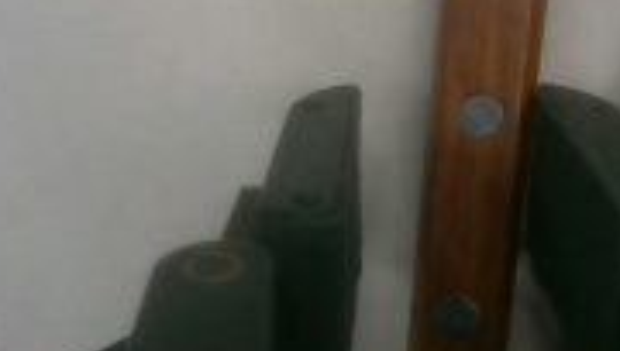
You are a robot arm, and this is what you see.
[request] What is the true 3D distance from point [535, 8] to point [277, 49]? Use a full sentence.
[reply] Between point [535, 8] and point [277, 49], the distance is 43 mm.
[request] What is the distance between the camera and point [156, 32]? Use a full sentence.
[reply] The depth of point [156, 32] is 120 mm.
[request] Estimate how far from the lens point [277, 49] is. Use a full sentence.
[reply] As far as I can tell, point [277, 49] is 118 mm from the camera.
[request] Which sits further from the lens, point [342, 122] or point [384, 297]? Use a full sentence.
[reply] Comparing point [384, 297] with point [342, 122], the object at greater depth is point [384, 297].
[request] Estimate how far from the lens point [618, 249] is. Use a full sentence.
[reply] The camera sees point [618, 249] at a depth of 67 mm.
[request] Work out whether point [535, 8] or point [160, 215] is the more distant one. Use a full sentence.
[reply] Of point [535, 8] and point [160, 215], the more distant from the viewpoint is point [160, 215].
